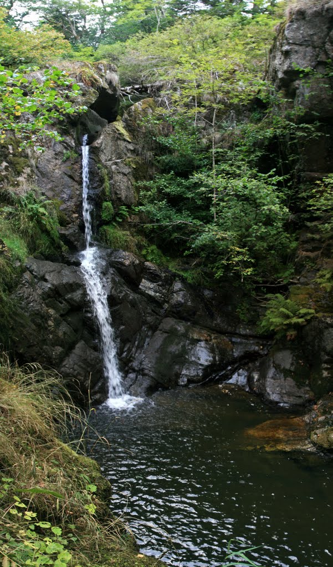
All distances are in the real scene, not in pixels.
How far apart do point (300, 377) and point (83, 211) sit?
21.0 feet

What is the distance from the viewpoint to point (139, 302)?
8805 mm

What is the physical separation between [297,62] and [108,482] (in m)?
8.76

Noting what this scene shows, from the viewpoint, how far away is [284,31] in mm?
8266

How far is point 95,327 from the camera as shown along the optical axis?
7793mm

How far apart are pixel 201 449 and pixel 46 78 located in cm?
543

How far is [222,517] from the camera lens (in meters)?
4.04

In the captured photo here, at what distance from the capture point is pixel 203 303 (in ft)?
30.7

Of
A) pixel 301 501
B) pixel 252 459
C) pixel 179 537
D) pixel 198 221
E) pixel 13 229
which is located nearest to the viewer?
pixel 179 537

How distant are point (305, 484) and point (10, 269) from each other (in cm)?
566

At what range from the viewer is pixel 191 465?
199 inches

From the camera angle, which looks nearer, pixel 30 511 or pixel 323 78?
pixel 30 511

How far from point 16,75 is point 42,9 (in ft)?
64.6

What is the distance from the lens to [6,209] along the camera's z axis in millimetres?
7508

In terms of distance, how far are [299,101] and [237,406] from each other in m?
6.91

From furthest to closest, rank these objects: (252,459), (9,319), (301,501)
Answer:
(9,319)
(252,459)
(301,501)

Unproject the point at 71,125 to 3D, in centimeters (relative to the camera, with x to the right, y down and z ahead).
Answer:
(-261, -432, 1005)

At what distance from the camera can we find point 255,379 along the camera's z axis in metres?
7.94

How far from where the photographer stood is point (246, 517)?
4.07m

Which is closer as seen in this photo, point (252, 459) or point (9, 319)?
point (252, 459)

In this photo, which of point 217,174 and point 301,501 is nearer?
point 301,501

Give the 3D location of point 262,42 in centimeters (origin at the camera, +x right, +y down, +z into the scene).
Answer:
(302, -754, 1148)

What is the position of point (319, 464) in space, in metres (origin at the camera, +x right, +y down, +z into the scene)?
(2.16, 2.56, 5.19)
